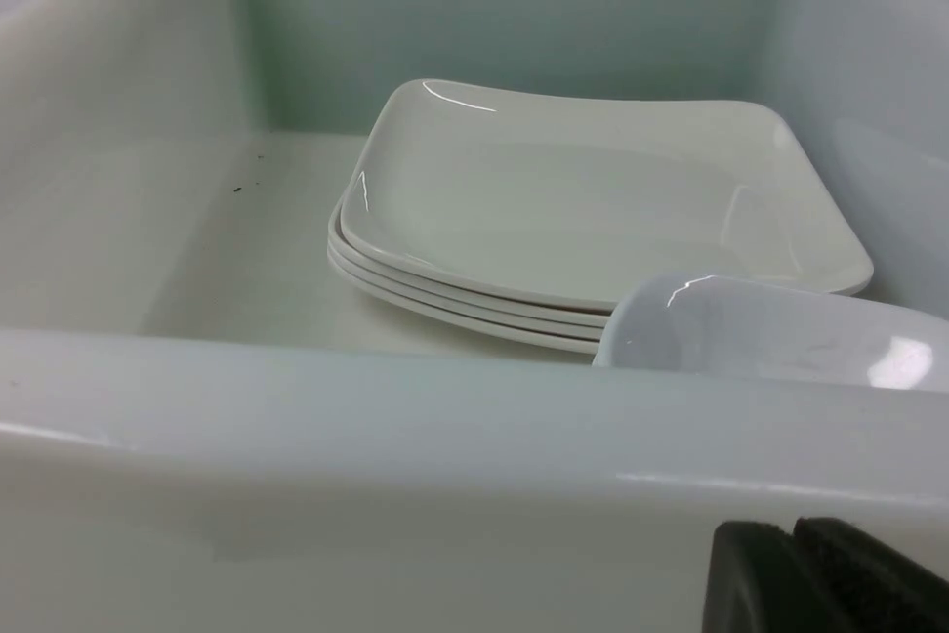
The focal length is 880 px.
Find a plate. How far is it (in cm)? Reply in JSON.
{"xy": [538, 198], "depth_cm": 45.7}
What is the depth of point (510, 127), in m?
0.506
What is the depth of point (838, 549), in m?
0.105
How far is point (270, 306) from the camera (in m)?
0.427
